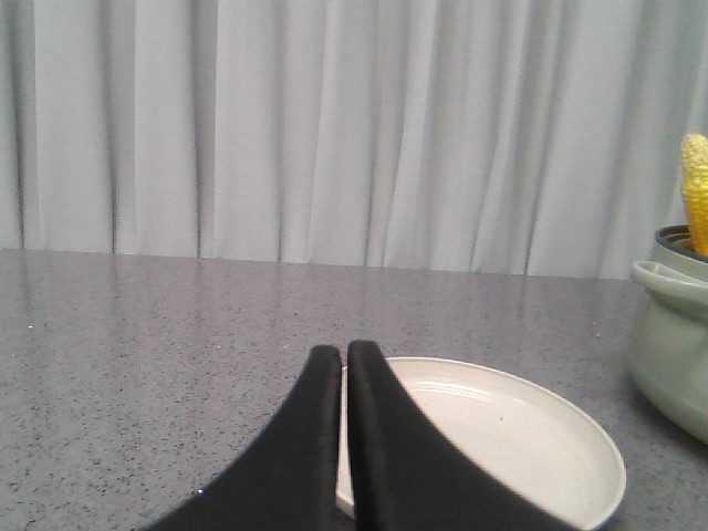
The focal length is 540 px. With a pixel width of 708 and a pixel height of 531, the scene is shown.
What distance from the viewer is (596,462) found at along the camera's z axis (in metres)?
0.33

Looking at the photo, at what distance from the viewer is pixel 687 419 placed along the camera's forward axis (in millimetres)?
367

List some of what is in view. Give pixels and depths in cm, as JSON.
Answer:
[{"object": "white plate", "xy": [520, 430], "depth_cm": 37.6}]

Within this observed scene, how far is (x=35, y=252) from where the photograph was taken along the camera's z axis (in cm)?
78.3

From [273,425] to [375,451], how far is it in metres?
0.02

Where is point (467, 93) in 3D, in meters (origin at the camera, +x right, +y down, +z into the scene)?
(0.174, -0.206, 0.768)

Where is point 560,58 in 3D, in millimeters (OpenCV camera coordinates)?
(299, -252, 760)

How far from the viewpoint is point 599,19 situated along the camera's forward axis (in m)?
0.73

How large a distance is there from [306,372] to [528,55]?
741mm

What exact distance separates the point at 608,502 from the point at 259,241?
591 mm

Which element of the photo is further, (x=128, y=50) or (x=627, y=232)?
(x=627, y=232)

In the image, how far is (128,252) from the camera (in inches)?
31.68

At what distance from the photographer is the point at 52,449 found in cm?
34.4

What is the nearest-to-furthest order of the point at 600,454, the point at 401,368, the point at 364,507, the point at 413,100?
the point at 364,507 < the point at 600,454 < the point at 401,368 < the point at 413,100

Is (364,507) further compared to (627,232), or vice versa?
(627,232)

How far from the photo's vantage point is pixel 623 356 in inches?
20.88

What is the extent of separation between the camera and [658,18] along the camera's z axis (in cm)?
75.2

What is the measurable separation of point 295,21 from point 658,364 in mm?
602
